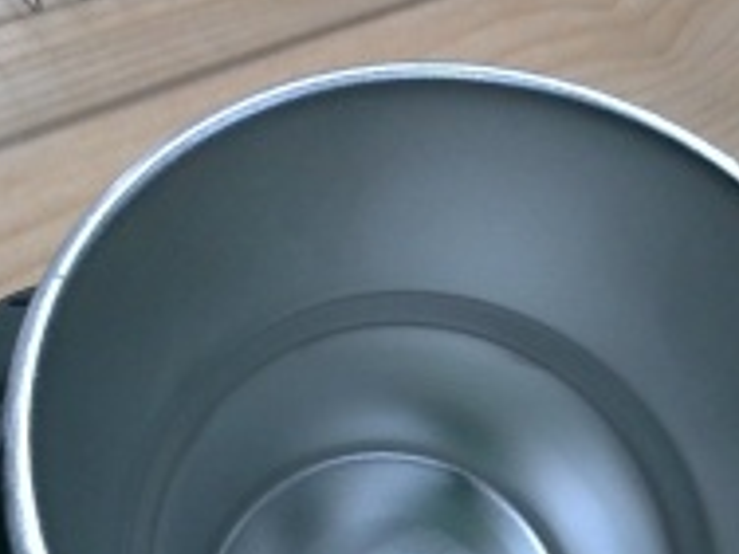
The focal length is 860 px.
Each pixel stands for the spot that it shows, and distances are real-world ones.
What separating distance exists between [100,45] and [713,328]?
18.7 cm

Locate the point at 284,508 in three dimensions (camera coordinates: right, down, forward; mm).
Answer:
(-11, 31, 113)

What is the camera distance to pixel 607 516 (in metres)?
0.103

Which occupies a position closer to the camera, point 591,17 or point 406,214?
point 406,214

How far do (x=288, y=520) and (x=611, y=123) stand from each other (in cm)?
6.4

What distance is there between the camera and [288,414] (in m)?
0.108

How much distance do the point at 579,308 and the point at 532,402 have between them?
0.015m

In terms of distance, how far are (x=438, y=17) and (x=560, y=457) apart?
18.3 cm

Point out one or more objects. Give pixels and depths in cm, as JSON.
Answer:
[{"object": "steel cup", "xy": [469, 434], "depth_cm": 11.4}]

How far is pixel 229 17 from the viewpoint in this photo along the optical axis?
0.803 ft

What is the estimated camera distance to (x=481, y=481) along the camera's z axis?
0.116m

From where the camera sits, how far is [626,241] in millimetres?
95

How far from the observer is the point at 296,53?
0.787 feet

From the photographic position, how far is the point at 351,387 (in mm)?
110

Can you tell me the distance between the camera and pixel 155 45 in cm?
23.3

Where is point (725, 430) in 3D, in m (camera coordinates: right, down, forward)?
(0.039, 0.017, 0.091)
